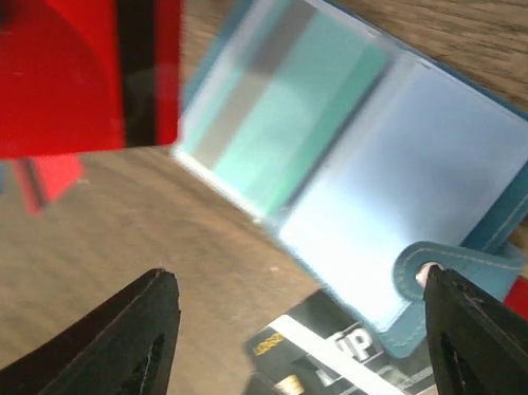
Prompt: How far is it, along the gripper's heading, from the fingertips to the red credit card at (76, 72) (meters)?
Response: 0.026 meters

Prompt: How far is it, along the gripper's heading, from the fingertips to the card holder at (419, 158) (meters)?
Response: 0.071 meters

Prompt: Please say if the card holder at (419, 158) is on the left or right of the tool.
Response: Right

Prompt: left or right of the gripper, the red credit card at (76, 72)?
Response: Left

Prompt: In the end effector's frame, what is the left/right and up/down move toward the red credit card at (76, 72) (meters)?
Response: Left 0.055 meters, then up 0.045 meters

